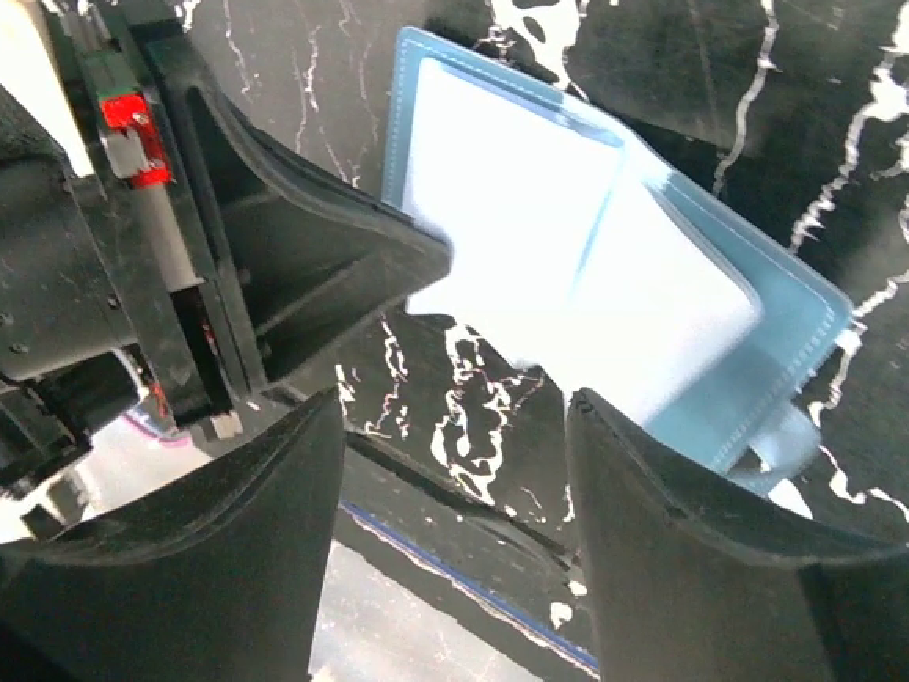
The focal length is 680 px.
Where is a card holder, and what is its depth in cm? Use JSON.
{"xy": [619, 282], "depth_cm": 20.5}
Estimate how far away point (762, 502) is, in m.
0.085
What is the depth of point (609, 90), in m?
0.195
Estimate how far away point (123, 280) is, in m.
0.150
